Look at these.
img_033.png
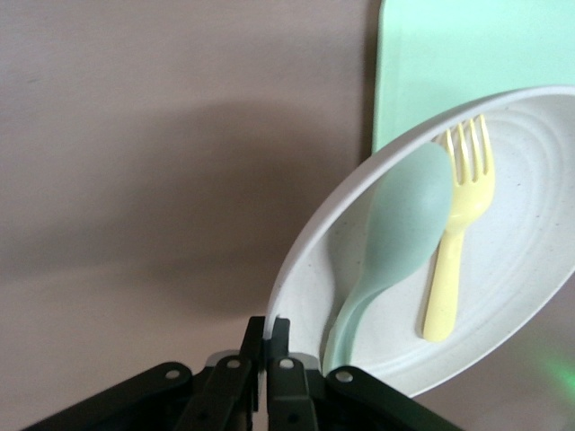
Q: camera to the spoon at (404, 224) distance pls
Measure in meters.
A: 0.139
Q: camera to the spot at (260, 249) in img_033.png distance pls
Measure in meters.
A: 0.312
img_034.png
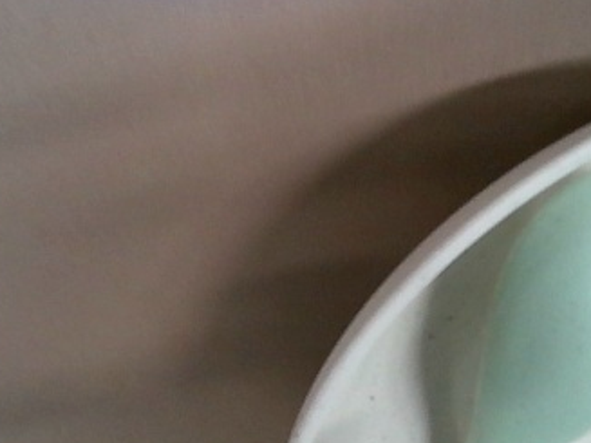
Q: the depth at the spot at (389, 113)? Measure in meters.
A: 0.145
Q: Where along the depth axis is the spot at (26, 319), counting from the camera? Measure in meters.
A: 0.161
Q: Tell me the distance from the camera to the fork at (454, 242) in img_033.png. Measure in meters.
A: 0.176
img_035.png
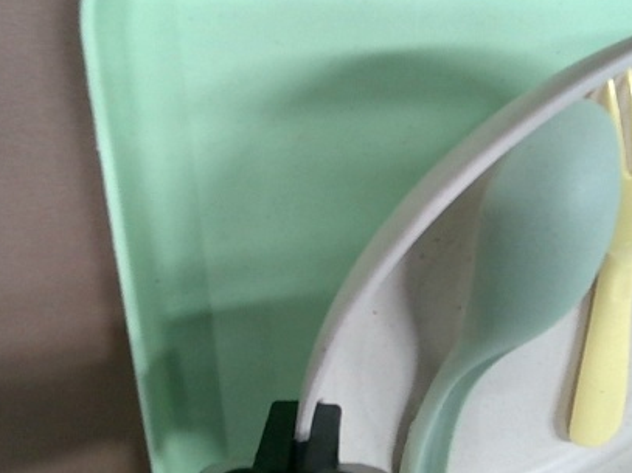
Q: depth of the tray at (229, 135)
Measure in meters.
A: 0.173
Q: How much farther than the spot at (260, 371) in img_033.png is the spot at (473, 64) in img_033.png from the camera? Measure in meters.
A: 0.162
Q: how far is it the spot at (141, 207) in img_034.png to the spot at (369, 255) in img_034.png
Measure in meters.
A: 0.051
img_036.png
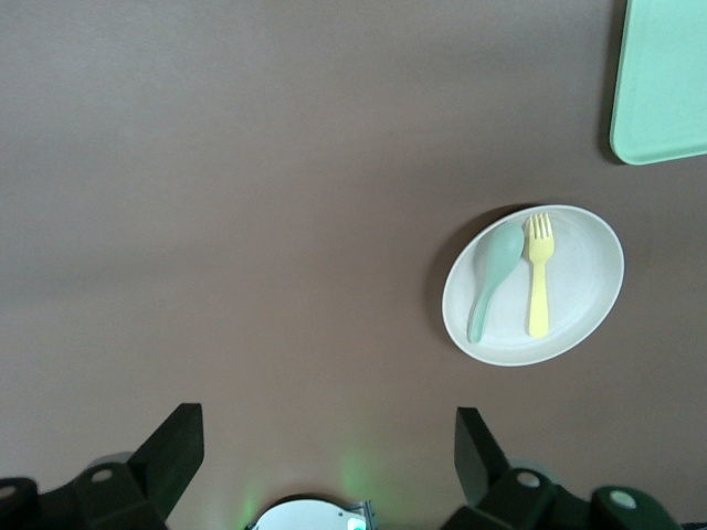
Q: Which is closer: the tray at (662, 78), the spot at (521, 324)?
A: tray at (662, 78)
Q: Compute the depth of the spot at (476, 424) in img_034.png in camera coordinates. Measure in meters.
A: 0.176
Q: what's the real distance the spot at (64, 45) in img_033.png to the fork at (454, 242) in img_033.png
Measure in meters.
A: 0.255
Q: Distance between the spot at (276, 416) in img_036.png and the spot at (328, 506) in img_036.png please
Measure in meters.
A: 0.183
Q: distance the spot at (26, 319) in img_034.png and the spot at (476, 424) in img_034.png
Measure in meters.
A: 0.114
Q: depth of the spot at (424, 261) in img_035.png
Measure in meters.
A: 0.161
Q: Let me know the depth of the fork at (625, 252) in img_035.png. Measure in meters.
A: 0.171
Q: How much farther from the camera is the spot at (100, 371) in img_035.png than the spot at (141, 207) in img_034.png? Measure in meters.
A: 0.032
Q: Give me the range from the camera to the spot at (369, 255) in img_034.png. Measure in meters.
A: 0.160
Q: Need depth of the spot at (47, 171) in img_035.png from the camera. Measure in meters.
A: 0.163
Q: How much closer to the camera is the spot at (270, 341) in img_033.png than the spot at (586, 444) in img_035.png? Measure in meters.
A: 0.080
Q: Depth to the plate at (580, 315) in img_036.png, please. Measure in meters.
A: 0.497
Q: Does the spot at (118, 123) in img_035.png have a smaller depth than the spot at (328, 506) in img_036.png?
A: Yes.
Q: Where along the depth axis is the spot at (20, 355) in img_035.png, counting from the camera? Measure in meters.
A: 0.174
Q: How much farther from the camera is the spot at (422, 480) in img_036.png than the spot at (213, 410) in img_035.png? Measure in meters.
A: 0.429
